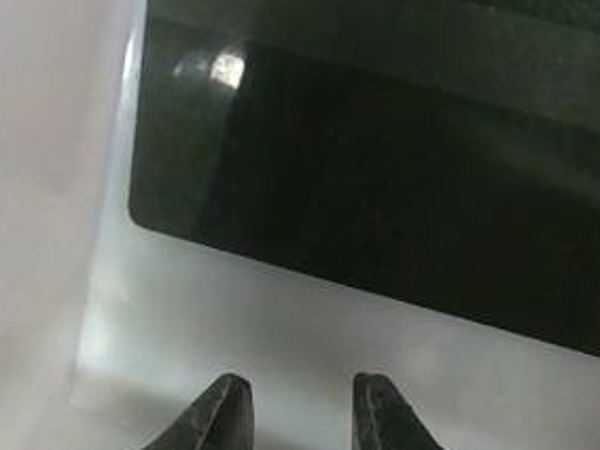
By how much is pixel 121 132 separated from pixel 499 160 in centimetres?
6.0

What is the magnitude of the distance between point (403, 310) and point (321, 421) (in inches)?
1.08

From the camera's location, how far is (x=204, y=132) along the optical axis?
0.147 m

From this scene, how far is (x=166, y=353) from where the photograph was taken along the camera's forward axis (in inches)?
6.48

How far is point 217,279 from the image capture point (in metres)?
0.157

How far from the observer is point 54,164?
0.144m

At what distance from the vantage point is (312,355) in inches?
6.20

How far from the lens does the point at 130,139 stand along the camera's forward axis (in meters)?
0.151

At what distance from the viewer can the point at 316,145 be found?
143 millimetres

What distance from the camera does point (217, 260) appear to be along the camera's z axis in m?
0.155

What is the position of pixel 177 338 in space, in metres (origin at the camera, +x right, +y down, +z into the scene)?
(-0.022, 0.020, 0.163)

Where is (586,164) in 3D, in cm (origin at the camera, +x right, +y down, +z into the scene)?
(4.2, -0.9, 13.3)

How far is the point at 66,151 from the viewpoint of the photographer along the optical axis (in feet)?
0.475

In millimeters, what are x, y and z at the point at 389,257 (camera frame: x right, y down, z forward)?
(14, 5, 147)

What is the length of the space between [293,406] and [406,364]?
0.023 metres

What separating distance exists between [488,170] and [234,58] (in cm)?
4.2

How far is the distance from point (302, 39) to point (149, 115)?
28mm
